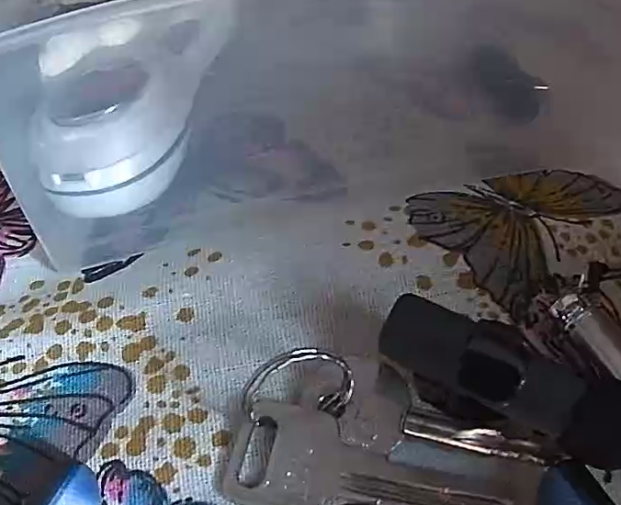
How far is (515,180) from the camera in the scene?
6.68 inches

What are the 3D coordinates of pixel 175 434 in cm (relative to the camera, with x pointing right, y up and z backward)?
(-2.9, -3.9, -11.4)

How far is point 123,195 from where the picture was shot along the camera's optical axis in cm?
13.6

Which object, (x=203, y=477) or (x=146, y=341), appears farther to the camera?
(x=146, y=341)

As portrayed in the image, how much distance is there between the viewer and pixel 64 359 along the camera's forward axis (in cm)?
12.6

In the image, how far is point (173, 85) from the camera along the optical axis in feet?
0.38

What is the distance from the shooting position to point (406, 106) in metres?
0.14

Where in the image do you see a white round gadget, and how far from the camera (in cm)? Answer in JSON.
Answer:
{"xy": [107, 130], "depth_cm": 12.0}

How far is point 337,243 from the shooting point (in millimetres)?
147

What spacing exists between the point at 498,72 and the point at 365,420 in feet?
0.31

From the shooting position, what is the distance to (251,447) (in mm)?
112

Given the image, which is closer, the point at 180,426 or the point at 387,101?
the point at 180,426

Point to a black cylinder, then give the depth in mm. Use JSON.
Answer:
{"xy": [503, 379], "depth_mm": 104}

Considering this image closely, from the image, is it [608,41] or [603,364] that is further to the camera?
[608,41]

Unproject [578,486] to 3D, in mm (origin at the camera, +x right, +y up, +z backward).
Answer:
(50, -42, -89)

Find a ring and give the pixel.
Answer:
[254,373]

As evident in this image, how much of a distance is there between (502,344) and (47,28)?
0.354ft

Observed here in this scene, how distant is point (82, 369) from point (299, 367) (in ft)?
0.17

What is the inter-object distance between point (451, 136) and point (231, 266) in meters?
0.07

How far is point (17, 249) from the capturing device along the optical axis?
0.496 ft
